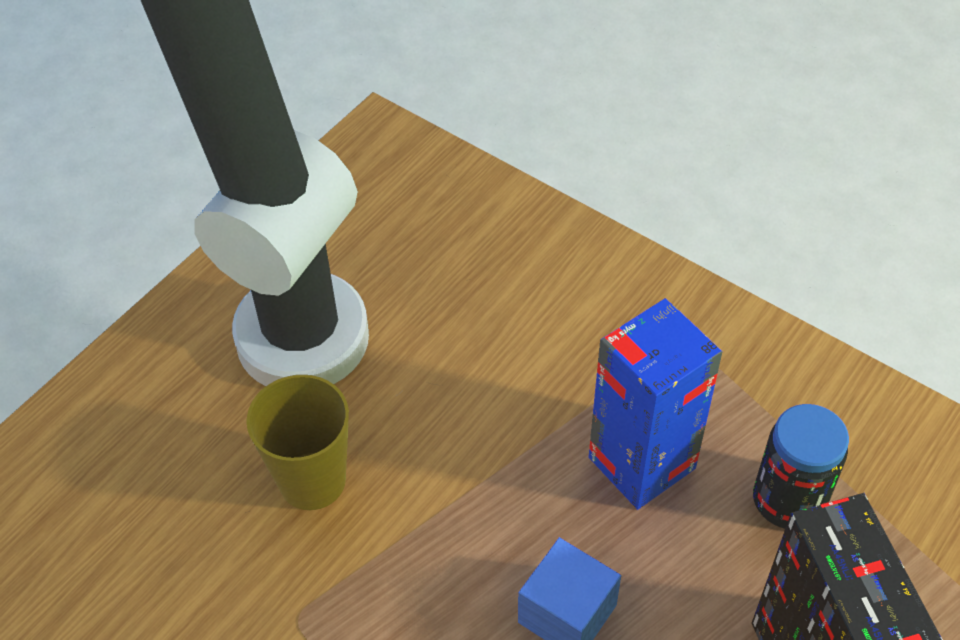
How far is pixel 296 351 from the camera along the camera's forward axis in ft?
4.308

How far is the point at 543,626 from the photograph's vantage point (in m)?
1.144

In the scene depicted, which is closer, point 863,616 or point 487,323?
point 863,616

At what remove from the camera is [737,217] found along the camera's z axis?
2333 millimetres

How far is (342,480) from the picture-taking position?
1.238 m

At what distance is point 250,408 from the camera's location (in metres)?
1.181

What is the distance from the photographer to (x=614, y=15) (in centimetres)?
265.4

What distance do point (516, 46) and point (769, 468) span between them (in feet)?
5.207

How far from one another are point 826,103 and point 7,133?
1530 mm

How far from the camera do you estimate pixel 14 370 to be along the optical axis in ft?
7.088

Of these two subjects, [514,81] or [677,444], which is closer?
[677,444]

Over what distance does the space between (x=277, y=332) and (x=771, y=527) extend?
1.648ft

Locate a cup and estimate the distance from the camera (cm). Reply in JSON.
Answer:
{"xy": [302, 431], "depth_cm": 125.5}

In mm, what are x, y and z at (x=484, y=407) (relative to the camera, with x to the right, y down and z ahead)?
(4, 86, 1312)

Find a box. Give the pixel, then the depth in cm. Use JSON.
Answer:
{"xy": [652, 401], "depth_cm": 109.6}

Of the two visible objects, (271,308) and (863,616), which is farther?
(271,308)

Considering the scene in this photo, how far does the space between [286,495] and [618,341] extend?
0.347 m

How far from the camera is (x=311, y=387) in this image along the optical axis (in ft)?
3.967

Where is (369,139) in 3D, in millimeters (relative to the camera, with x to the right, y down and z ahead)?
(-127, -208, 1533)
